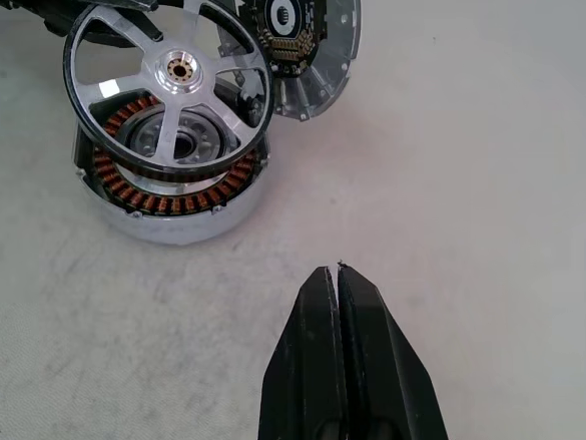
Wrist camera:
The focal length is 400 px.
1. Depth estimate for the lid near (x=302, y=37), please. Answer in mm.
169 mm.
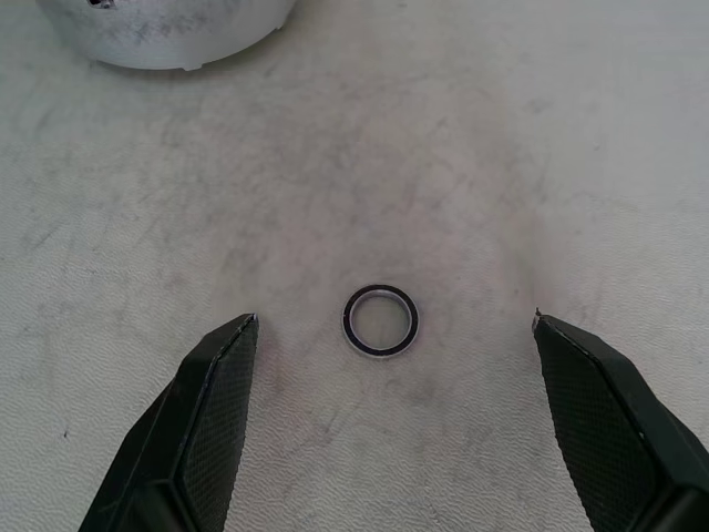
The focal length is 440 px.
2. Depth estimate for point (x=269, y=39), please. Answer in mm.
161 mm.
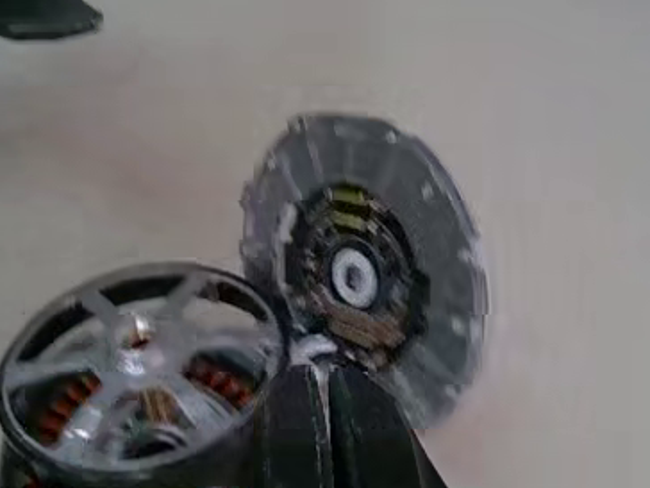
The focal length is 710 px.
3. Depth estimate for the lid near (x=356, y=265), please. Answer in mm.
195 mm.
